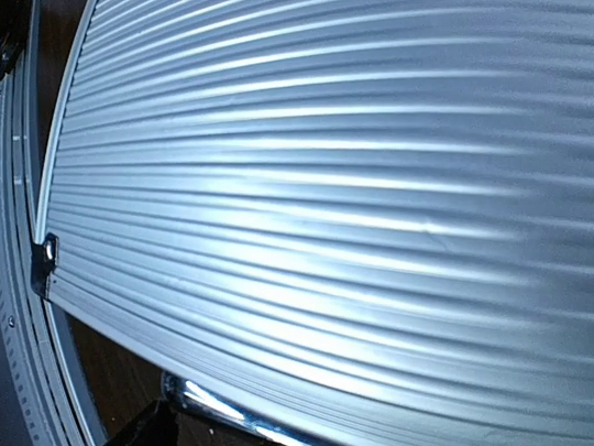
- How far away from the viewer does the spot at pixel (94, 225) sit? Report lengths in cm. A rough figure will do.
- 8 cm.
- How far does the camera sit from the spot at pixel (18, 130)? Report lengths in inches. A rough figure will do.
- 11 in.
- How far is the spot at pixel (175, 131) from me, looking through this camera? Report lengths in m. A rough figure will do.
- 0.07 m.
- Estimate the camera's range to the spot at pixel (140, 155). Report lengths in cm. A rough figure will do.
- 7 cm.
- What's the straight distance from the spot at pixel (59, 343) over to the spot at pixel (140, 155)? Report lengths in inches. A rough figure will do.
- 8 in.
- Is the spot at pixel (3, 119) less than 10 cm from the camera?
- No.
